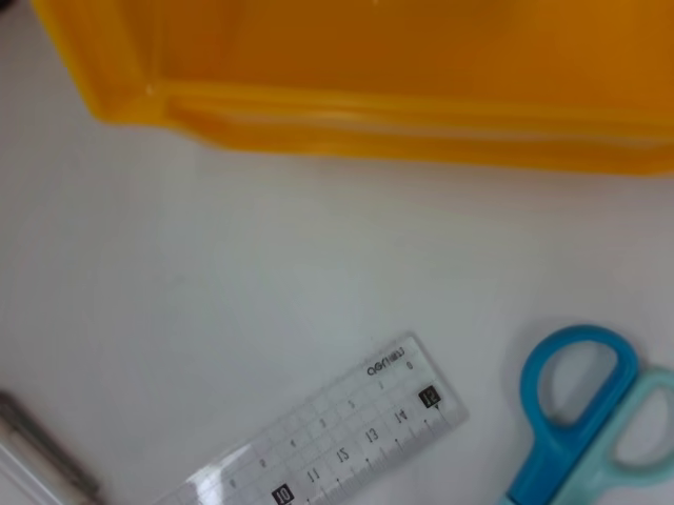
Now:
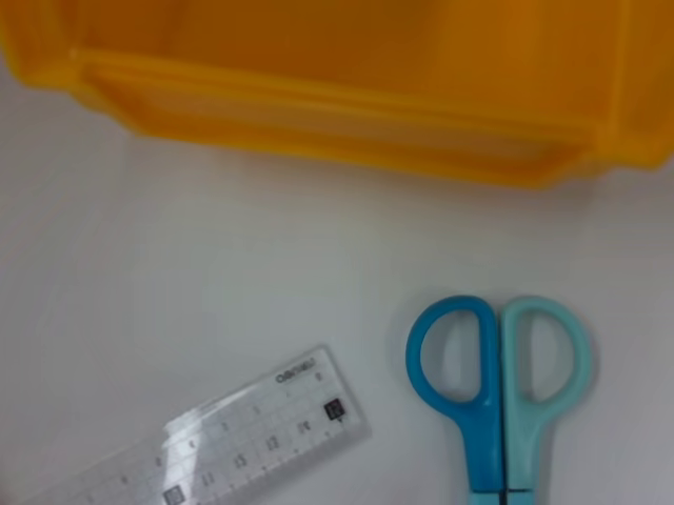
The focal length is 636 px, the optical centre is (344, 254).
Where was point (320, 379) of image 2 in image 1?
[412, 367]
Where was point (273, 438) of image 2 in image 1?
[372, 430]
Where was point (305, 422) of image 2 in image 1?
[402, 412]
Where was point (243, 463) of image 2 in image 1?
[346, 457]
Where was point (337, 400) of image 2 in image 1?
[431, 387]
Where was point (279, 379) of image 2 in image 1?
[370, 371]
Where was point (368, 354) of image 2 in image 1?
[458, 338]
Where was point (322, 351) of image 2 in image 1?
[411, 340]
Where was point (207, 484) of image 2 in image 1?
[314, 481]
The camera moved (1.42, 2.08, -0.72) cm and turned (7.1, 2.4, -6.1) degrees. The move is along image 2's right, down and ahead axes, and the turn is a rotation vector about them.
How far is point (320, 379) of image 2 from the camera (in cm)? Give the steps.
In image 1: (412, 367)
Lens distortion: small
Corrected for the turn = (412, 367) rotated by (-7.1, -2.4, 6.1) degrees = (370, 455)
Parallax in y = 455 − 379 = 76 px
Pixels from centre = 455 − 254 = 201 px
Depth = (focal length × move down − pixels from centre × move ahead) / parallax = (636 × 2.08 − 201 × (-0.72)) / 76 = (1322.88 − (-144.72)) / 76 = 1467.6 / 76 = 19.3 cm
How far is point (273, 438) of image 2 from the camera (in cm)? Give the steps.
In image 1: (372, 430)
Lens distortion: small
Corrected for the turn = (372, 430) rotated by (-7.1, -2.4, 6.1) degrees = (322, 519)
Parallax in y = 519 − 438 = 81 px
Pixels from centre = 519 − 254 = 265 px
Depth = (focal length × move down − pixels from centre × move ahead) / parallax = (636 × 2.08 − 265 × (-0.72)) / 81 = (1322.88 − (-190.8)) / 81 = 1513.68 / 81 = 18.7 cm
